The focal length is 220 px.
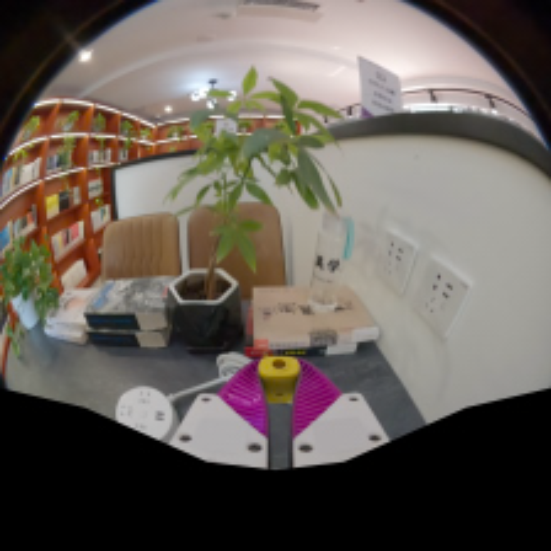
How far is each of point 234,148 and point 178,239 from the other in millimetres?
606

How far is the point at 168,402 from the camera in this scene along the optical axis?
0.780ft

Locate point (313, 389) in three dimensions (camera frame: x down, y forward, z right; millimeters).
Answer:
(63, 105, 21)

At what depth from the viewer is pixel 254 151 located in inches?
6.15

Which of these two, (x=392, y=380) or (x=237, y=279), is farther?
(x=237, y=279)

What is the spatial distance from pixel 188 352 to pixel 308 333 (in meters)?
0.226

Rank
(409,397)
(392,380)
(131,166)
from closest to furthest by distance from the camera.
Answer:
(409,397) < (392,380) < (131,166)

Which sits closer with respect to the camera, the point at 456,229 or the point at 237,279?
the point at 456,229

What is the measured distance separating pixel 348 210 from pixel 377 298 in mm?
228

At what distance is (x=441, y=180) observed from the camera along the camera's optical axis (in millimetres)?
205

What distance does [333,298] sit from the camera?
0.412 metres

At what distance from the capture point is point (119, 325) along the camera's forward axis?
32.3 cm

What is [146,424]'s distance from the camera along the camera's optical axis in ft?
0.636

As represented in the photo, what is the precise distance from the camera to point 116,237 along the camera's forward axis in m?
0.730

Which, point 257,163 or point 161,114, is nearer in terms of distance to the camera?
point 257,163

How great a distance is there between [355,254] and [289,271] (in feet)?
2.117

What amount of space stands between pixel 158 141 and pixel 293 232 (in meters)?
4.492

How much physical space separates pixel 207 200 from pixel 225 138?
1113mm

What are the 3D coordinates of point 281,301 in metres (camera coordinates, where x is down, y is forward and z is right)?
(0.054, 0.442, 0.012)

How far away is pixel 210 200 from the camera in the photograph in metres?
1.282

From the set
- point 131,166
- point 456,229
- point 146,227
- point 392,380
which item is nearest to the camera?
point 456,229

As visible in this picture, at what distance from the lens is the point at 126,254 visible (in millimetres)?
764

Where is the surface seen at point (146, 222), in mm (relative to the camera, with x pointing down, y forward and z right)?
(-216, 753, -535)
